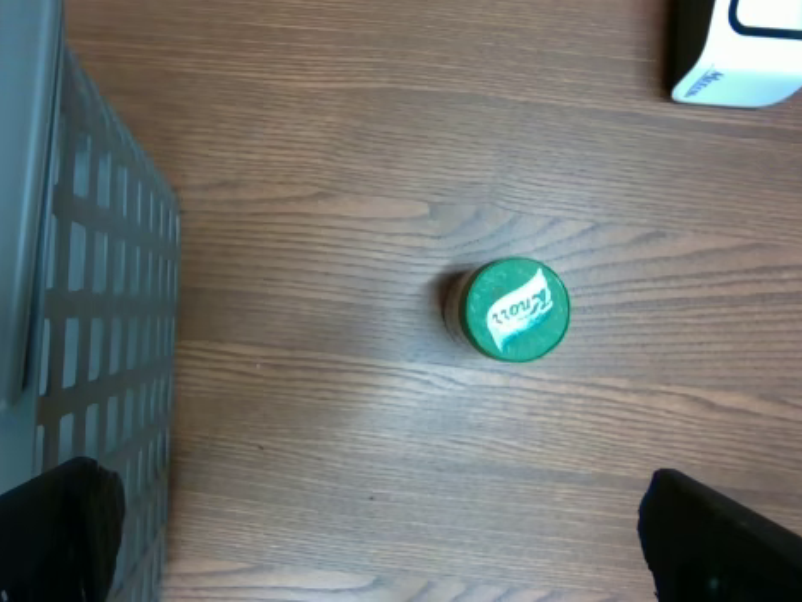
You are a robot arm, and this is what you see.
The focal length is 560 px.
I'm trying to aim at the basket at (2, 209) — tell me the sideways and up/down shift. Round it.
Answer: Relative to where the gripper currently aims, the basket lies 4 inches left and 1 inch up.
How far ahead of the fingertips is the basket, measured along the gripper's pointing direction? Round it.
Answer: Only counting the approach direction, the basket is forward of the fingertip plane by 3 inches.
